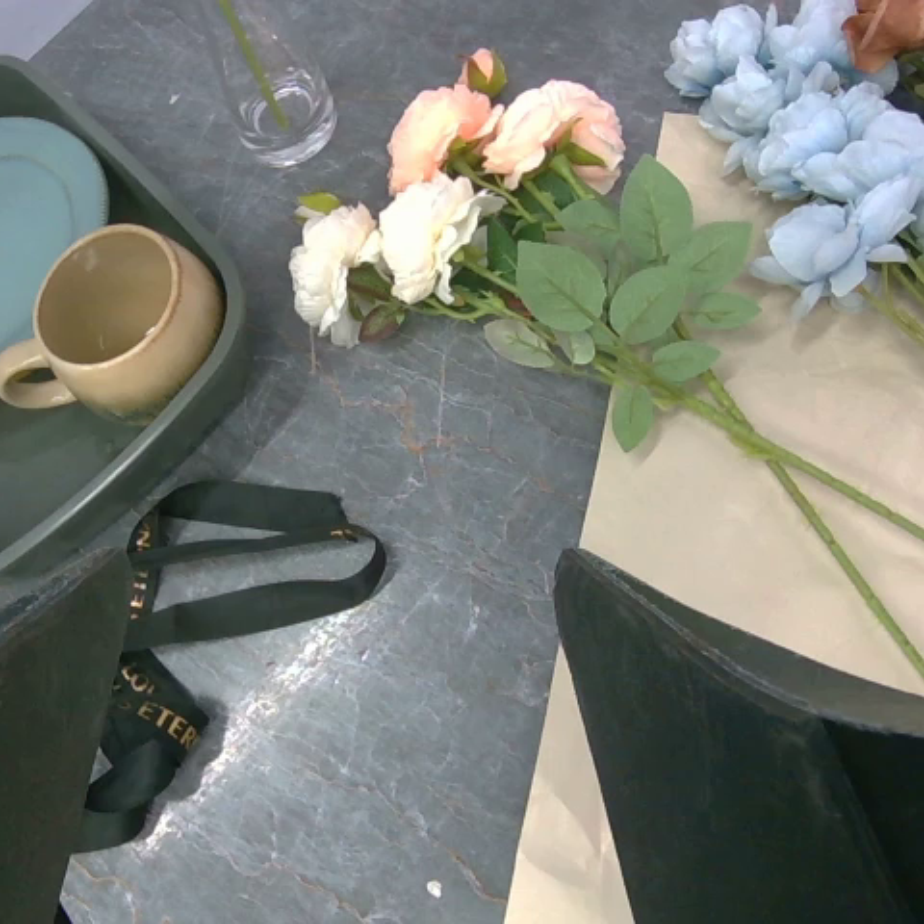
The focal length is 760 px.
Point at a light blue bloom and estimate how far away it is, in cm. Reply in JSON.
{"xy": [822, 245], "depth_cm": 34.0}
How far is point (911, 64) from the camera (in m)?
0.357
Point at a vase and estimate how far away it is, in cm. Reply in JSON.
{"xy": [274, 87], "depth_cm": 47.2}
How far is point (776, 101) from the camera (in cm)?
38.1
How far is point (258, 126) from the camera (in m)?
0.492
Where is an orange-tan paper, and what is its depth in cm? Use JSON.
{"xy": [693, 518], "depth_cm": 36.5}
